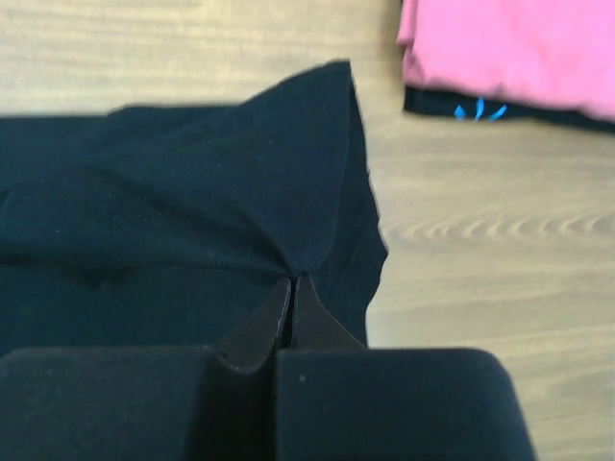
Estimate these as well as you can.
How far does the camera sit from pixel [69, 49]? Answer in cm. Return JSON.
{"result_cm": 23.6}
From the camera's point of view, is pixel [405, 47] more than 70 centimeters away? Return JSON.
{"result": false}
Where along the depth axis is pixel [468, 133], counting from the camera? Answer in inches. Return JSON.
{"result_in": 11.9}
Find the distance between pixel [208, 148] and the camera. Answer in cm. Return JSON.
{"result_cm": 23.8}
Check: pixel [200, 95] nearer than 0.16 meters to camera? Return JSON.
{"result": false}
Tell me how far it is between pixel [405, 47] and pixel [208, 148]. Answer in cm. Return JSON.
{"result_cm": 17.0}
